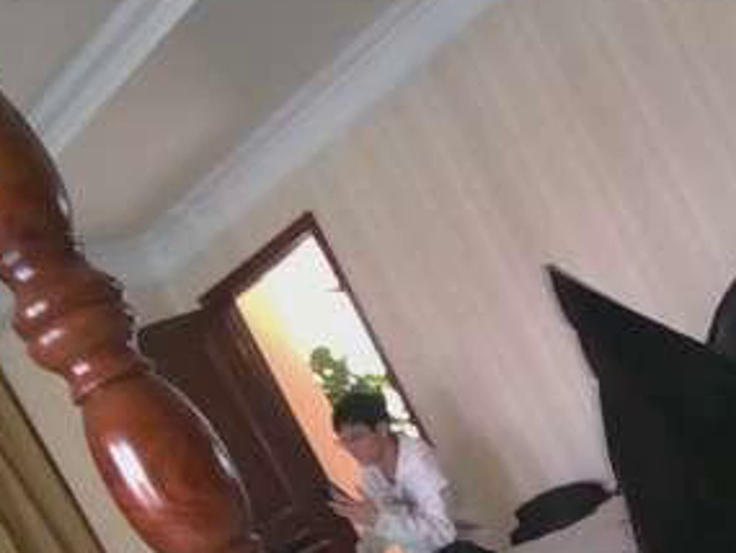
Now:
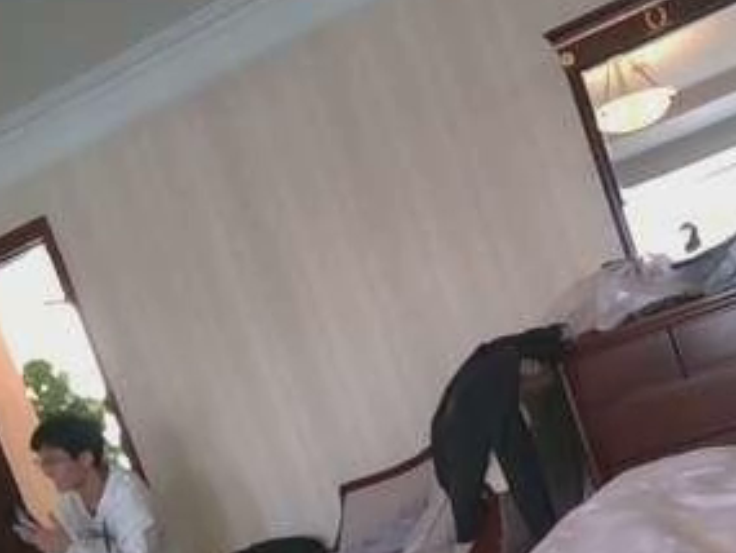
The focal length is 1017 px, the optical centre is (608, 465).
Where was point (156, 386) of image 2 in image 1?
[427, 355]
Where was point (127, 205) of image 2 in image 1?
[380, 185]
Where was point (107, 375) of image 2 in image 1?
[382, 351]
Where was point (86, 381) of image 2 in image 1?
[363, 359]
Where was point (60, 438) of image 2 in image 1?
[357, 415]
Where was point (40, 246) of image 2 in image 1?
[309, 238]
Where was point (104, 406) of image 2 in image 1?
[384, 382]
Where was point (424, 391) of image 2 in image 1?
[686, 321]
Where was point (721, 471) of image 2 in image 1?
out of view
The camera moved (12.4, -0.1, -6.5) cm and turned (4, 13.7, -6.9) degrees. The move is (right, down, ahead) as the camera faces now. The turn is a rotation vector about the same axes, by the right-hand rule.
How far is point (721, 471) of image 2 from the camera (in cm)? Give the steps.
Match in image 1: out of view, so can't triangulate
Depth ≈ 146.3 cm
